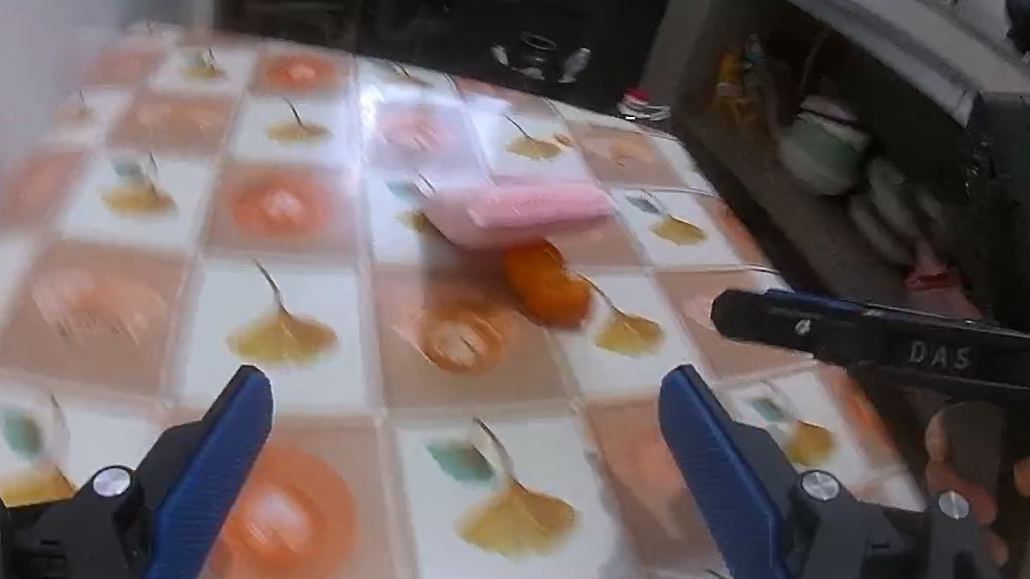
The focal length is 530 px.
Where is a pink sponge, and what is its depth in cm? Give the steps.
Position in the image: (490, 217)
Opposite edges: (516, 185), (519, 244)
Apparent span = √((519 − 516)² + (244 − 185)²) = 59 px
Real span ≈ 3.0 cm
Depth = focal length × real span / apparent span = 530 × 3.0 / 59 = 26.9 cm
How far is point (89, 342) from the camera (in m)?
0.20
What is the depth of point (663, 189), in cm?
44.1
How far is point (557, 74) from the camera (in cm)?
121.3
